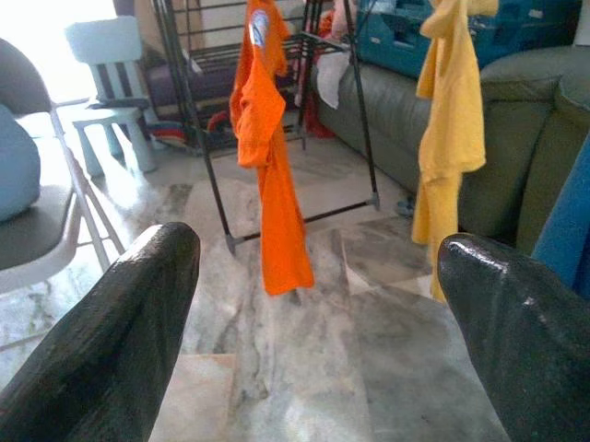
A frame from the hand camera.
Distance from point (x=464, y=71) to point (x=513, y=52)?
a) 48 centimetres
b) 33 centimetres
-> a
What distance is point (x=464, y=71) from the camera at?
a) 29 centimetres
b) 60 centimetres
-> b
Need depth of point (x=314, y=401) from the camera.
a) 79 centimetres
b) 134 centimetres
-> a
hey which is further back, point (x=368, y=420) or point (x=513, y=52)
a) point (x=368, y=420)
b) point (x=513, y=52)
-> b
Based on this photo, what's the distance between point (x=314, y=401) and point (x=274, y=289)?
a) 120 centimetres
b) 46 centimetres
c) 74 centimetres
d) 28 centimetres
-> d
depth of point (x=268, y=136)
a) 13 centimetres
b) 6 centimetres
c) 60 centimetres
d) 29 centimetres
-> c
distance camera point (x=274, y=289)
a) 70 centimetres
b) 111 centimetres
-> a
